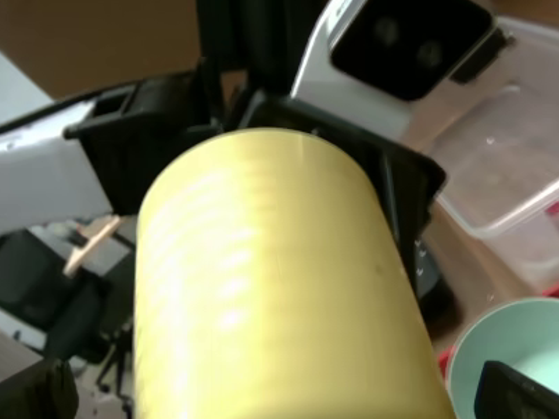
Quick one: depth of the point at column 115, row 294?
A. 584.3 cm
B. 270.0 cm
B
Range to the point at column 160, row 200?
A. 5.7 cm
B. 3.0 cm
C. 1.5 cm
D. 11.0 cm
D
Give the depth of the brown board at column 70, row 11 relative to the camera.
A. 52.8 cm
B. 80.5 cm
B
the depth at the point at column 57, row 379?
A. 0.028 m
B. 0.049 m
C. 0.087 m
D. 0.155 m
C
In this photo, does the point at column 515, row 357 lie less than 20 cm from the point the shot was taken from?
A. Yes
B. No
B
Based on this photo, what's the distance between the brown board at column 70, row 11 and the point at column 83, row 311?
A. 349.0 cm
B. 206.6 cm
B
